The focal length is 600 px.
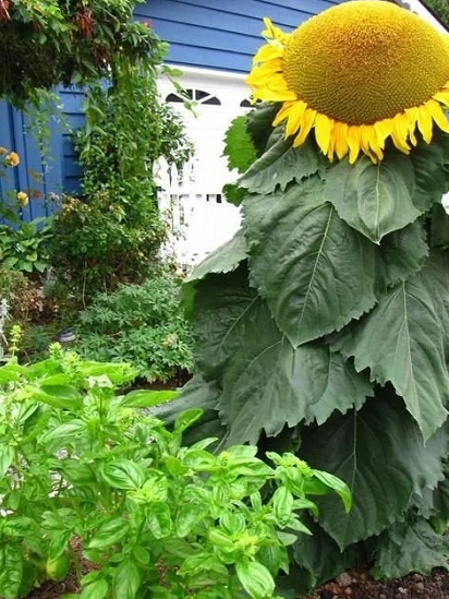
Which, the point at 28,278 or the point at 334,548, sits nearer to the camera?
the point at 334,548

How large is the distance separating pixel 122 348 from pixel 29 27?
6.31 feet

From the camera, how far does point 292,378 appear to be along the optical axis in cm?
140

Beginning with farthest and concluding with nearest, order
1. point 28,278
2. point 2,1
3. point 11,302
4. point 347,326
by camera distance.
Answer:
1. point 28,278
2. point 11,302
3. point 2,1
4. point 347,326

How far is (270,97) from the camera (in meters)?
1.40

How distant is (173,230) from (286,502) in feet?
16.2

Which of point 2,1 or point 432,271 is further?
point 2,1

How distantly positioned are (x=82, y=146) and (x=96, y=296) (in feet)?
5.18

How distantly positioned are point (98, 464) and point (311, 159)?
33.1 inches

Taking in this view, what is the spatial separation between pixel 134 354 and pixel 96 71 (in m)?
1.92

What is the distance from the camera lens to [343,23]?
1.31 meters

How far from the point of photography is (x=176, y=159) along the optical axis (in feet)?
19.5

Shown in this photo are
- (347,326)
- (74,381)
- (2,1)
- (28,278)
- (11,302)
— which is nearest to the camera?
(74,381)

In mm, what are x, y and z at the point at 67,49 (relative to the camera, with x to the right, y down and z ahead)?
(-937, -1485, 3651)

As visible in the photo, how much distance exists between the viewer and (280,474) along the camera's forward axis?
39.5 inches

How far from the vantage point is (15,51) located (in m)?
3.58

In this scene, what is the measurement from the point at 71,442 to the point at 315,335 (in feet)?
1.92

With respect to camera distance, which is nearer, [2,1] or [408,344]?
[408,344]

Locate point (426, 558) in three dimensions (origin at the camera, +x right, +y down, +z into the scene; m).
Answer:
(0.59, 0.76, 1.73)

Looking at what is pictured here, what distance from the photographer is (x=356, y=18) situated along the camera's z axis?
1.31 meters

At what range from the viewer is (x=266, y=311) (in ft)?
5.01

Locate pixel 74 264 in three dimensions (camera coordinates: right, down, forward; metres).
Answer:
(-1.21, -0.28, 4.88)

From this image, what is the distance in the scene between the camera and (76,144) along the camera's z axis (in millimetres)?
5533
